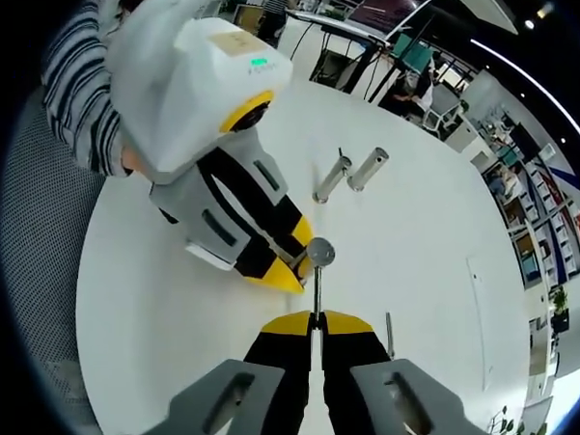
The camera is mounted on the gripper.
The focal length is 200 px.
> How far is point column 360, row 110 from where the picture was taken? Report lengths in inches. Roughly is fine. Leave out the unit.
16
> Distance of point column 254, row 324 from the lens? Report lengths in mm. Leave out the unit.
148
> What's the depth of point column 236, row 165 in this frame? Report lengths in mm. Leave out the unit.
128
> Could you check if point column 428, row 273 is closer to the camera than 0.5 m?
yep
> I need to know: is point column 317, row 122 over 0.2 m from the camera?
yep
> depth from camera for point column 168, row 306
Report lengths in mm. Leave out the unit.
134
